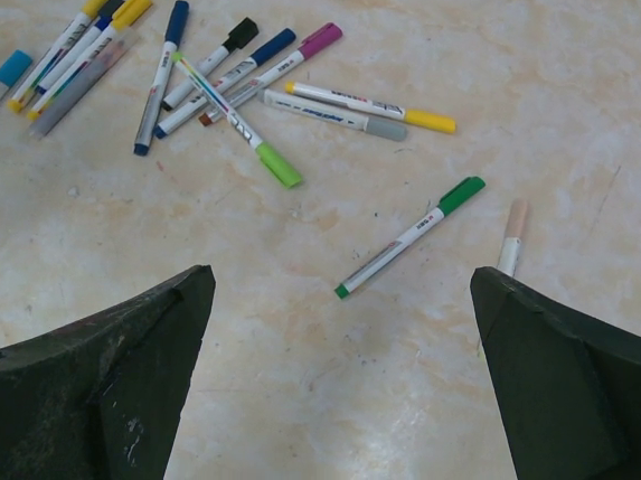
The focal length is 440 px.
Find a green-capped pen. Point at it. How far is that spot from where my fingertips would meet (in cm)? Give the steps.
Where the fingertips would meet: pixel (343, 274), depth ≈ 14.9 cm
Green-capped pen: pixel (279, 166), depth ≈ 33.4 cm
Ahead = object depth − fingertip depth = 33.4 − 14.9 = 18.5 cm
Right of the fingertips ≈ -5.4 cm
Down from the fingertips ≈ -5.7 cm
Straight-line distance = √(ahead² + right² + down²) = √(18.5² + (-5.4)² + (-5.7)²) = 20.1 cm
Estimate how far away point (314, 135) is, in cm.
35.4
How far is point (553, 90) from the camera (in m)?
0.373
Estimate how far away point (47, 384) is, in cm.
6.8
